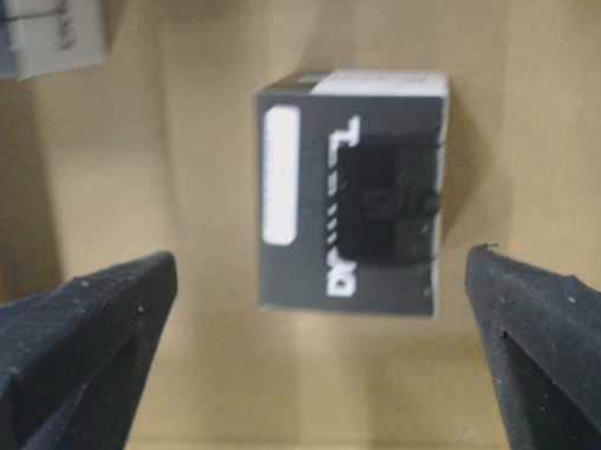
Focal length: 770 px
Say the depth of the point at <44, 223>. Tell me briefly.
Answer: 27.4 centimeters, roughly.
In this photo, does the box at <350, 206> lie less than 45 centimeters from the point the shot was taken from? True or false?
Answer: true
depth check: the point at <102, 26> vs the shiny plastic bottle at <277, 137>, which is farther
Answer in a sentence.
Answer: I don't see a shiny plastic bottle.
